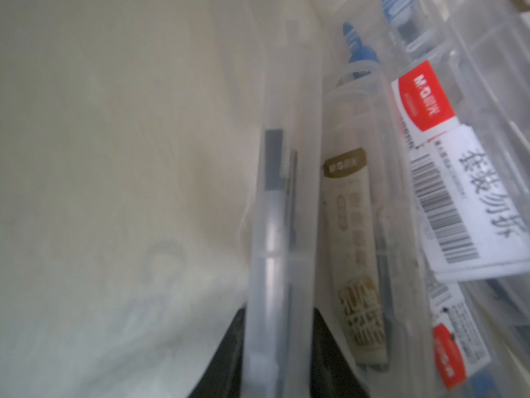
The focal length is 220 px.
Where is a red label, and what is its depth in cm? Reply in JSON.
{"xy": [424, 100], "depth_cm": 8.1}
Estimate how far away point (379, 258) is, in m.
0.082
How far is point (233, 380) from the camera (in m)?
0.062
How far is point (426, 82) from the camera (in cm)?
8.0
